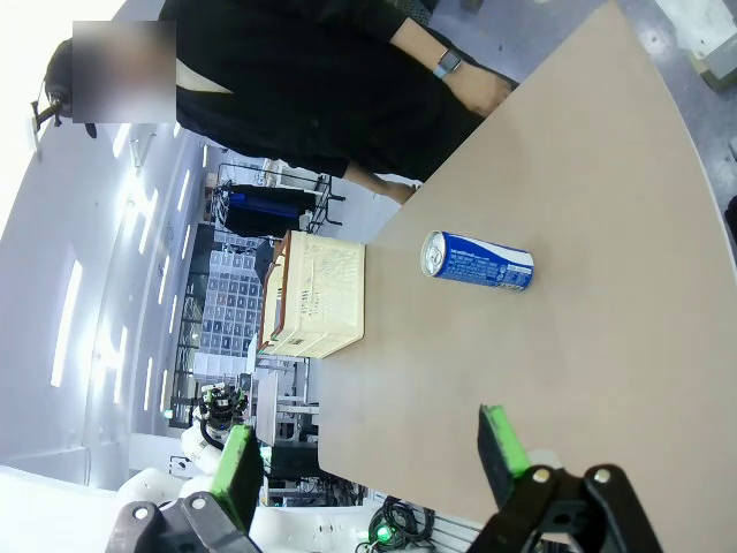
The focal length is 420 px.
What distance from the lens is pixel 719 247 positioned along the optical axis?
276mm

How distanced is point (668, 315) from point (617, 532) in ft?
1.115

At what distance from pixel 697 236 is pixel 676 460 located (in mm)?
208

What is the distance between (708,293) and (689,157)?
5.52 inches

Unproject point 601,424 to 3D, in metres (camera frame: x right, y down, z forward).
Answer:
(0.265, 0.149, 0.396)

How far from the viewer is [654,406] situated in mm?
328

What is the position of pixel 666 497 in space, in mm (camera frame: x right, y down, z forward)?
(281, 192, 279)

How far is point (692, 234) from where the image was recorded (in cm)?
31.1

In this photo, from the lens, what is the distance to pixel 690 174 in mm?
314

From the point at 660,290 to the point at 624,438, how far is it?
0.511ft

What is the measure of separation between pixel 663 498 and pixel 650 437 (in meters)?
0.065

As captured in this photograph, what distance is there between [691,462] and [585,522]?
285 millimetres

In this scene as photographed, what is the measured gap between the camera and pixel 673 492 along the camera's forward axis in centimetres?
27.3

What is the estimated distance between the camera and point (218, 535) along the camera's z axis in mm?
88

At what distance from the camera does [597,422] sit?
406mm

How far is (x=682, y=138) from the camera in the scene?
0.322 m

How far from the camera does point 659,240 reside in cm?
35.5

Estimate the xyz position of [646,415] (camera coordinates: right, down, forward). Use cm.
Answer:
(28.2, 12.4, 33.6)
